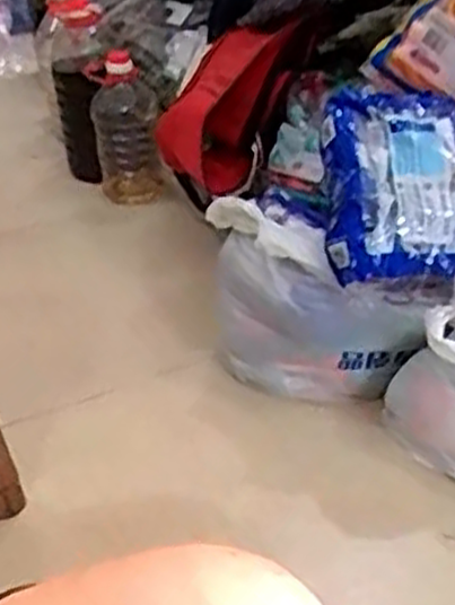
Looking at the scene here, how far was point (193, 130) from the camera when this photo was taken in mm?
1374

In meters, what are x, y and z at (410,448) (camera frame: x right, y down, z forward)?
(0.229, 0.183, 1.053)

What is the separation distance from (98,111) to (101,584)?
1.42 m

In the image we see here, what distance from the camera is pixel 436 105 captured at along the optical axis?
996 mm

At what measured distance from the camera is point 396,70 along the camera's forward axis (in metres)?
1.08

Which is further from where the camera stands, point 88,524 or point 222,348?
point 222,348

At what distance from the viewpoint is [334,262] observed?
3.296 feet

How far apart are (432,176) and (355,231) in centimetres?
10.8

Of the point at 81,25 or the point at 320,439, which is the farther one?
the point at 81,25

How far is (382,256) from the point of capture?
0.98m

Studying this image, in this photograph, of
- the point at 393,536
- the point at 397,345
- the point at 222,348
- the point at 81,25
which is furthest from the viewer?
the point at 81,25

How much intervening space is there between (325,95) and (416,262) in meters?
0.35

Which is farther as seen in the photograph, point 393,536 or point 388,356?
point 388,356

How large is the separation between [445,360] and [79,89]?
105.1 cm

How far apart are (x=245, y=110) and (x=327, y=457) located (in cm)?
54.8

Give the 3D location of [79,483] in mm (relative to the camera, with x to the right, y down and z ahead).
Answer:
(-179, 220, 1040)

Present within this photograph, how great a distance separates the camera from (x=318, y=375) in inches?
45.05

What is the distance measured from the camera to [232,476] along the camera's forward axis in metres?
1.03

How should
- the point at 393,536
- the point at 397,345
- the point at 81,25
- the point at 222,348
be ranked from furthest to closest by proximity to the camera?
the point at 81,25 → the point at 222,348 → the point at 397,345 → the point at 393,536

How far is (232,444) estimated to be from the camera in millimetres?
1089

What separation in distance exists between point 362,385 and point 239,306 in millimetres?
193

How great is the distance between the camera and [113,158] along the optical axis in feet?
5.38

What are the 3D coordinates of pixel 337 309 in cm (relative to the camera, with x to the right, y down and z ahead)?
(13.1, 0.9, 102.2)
